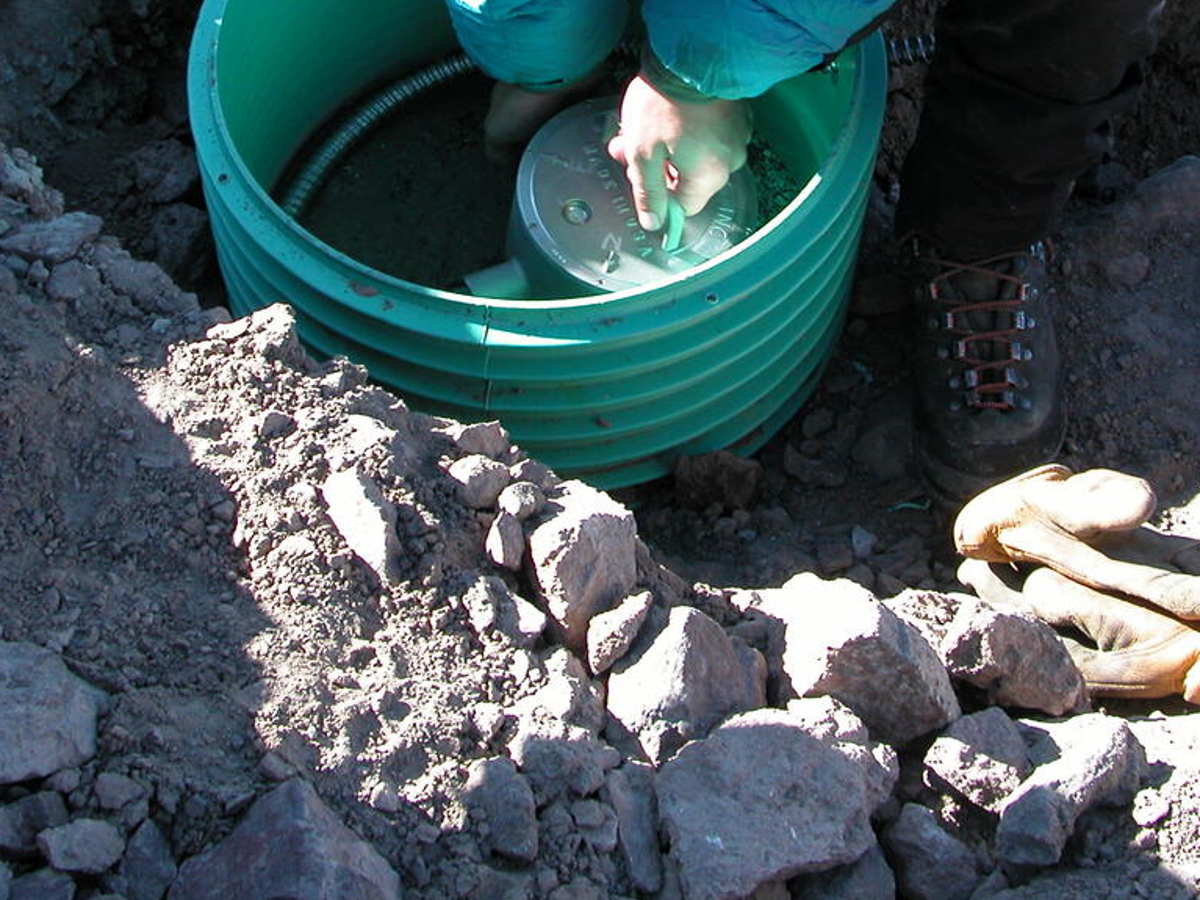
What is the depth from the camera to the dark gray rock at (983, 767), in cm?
137.5
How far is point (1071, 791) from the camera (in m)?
1.324
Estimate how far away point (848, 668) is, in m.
1.427
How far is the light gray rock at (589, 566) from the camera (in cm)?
148.5
